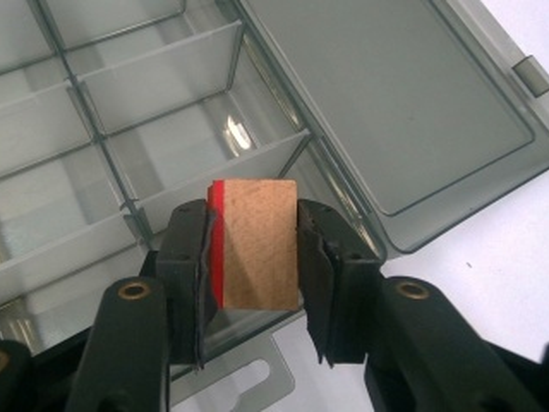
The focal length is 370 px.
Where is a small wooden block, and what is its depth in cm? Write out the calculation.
Pixel: (253, 203)
Opposite edges: (252, 180), (255, 307)
Span in pixels = sqrt((255 - 252)^2 + (307 - 180)^2) = 127 px
Physical span: about 2.9 cm
Depth = focal length * physical span / span in pixels = 370 * 2.9 / 127 = 8.4 cm
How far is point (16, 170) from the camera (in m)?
0.15
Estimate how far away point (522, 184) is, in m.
0.17
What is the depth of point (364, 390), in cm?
14.2
